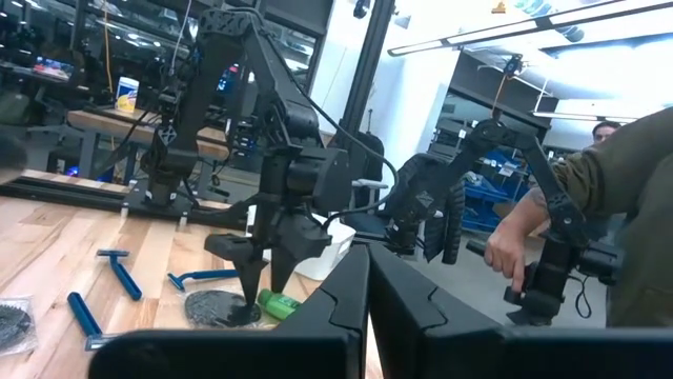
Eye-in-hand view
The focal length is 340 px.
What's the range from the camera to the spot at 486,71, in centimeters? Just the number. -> 471.4
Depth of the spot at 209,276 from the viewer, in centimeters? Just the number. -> 52.2
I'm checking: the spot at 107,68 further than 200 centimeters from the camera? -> Yes
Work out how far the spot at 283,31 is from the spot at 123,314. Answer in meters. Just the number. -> 4.186
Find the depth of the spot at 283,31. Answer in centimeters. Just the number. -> 401.8
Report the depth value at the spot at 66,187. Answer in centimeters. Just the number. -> 66.9
